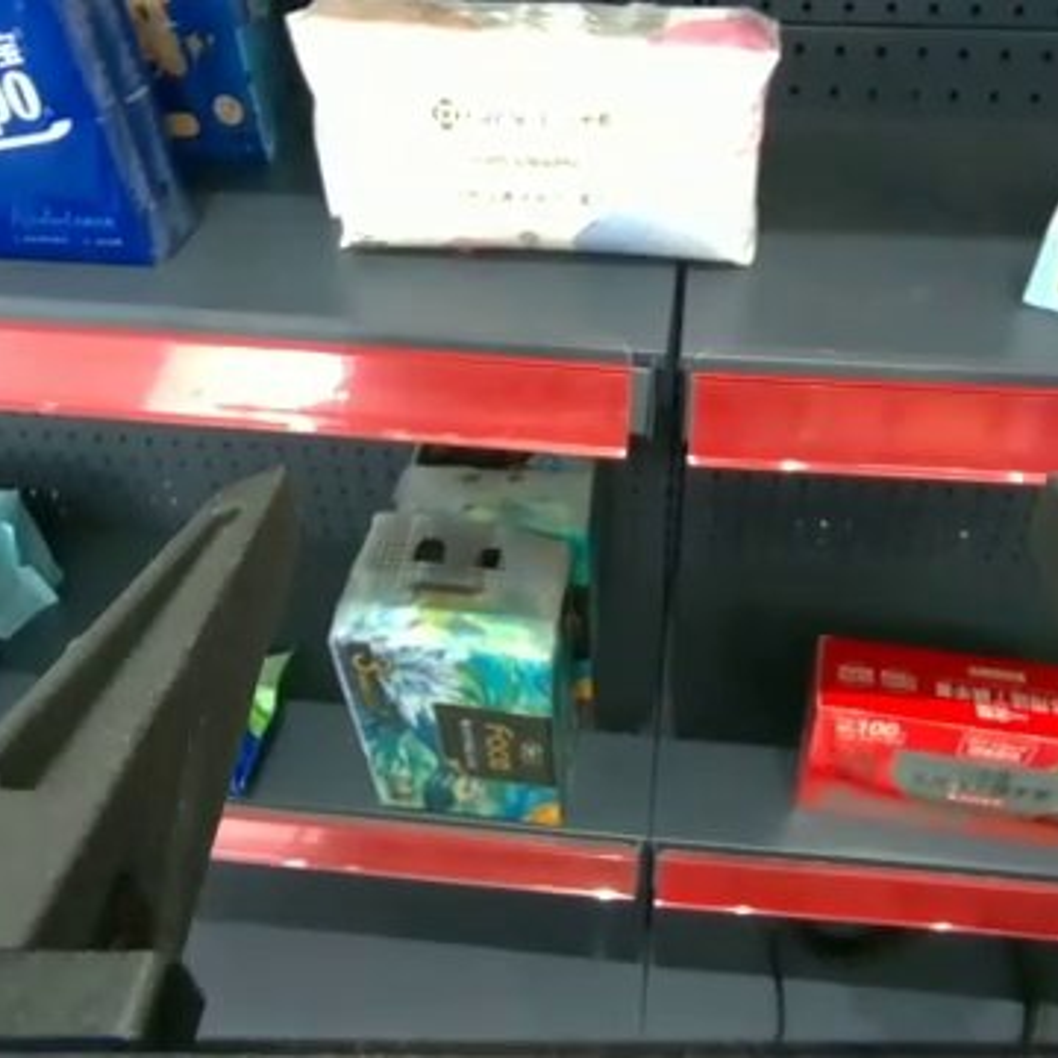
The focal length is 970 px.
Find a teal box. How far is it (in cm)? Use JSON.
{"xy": [445, 627], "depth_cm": 56.5}
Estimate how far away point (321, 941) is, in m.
0.887
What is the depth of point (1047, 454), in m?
0.405
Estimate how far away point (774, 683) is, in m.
0.766
